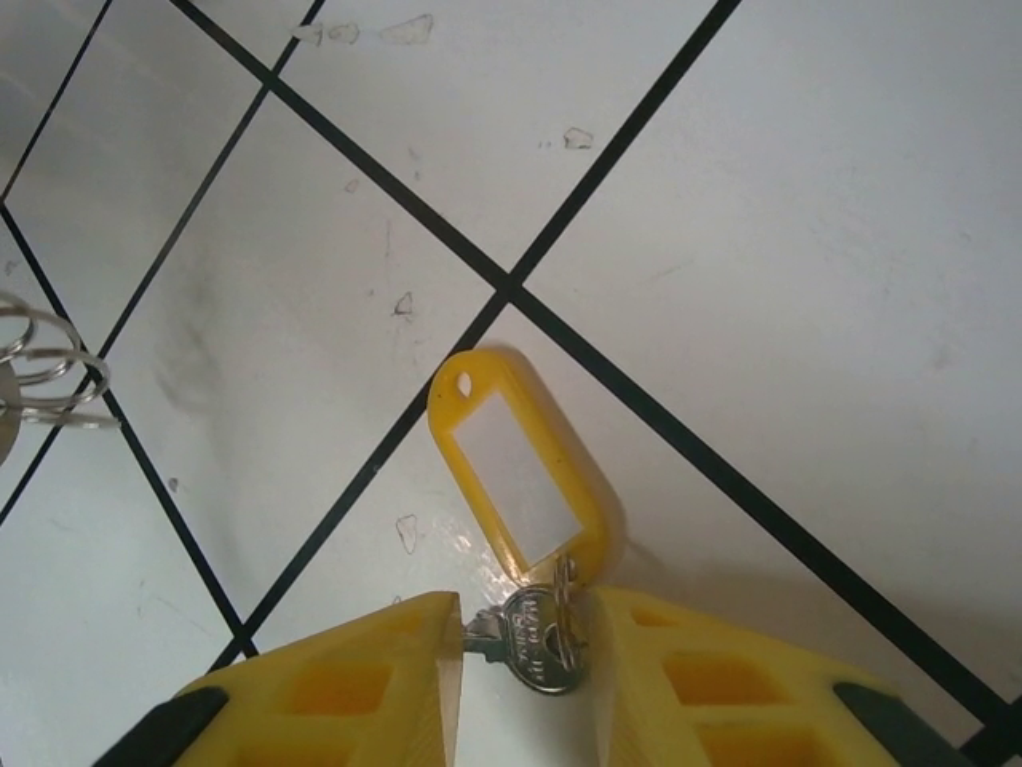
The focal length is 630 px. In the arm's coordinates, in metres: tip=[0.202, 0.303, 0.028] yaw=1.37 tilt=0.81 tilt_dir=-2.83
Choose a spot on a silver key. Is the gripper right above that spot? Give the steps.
Silver key: at (516, 635)
Spot straight below the gripper: (562, 612)
Gap right in the image ~ -0.009 m
Gap up in the image ~ -0.005 m
Image right, in the arm's axes = (cos(yaw), sin(yaw)) = (cos(1.37), sin(1.37)) = (0.199, 0.980)
Image up, in the arm's axes = (-sin(yaw), cos(yaw)) = (-0.980, 0.199)
Move = gap right * image right + gap up * image up = -0.009 * (0.199, 0.980) + (-0.005) * (-0.980, 0.199) = (0.003, -0.010) m
Target = tip + move = (0.202, 0.303) + (0.003, -0.010) = (0.205, 0.293) m
Distance to move = sqrt(0.003**2 + (-0.010)**2) = 0.010 m
Lined up (within 0.02 m)? 0.010 < 0.02, so yes
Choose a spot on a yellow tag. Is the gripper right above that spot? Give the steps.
Yellow tag: at (516, 462)
Spot straight below the gripper: (562, 612)
Gap right in the image ~ -0.008 m
Gap up in the image ~ 0.025 m
Image right, in the arm's axes = (cos(yaw), sin(yaw)) = (cos(1.37), sin(1.37)) = (0.199, 0.980)
Image up, in the arm's axes = (-sin(yaw), cos(yaw)) = (-0.980, 0.199)
Move = gap right * image right + gap up * image up = -0.008 * (0.199, 0.980) + 0.025 * (-0.980, 0.199) = (-0.026, -0.003) m
Target = tip + move = (0.202, 0.303) + (-0.026, -0.003) = (0.176, 0.300) m
Distance to move = sqrt((-0.026)**2 + (-0.003)**2) = 0.026 m
Lined up (within 0.02 m)? 0.026 >= 0.02, so no
